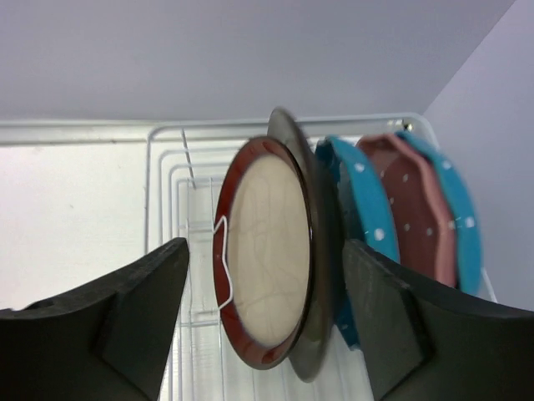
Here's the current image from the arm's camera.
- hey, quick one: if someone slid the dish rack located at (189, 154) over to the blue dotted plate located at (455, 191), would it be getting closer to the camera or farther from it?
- Closer.
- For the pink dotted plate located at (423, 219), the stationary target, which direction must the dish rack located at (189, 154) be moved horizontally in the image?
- Right.
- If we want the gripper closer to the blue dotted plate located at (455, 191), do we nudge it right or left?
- Right.
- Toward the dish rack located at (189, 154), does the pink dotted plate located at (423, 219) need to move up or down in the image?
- Up.
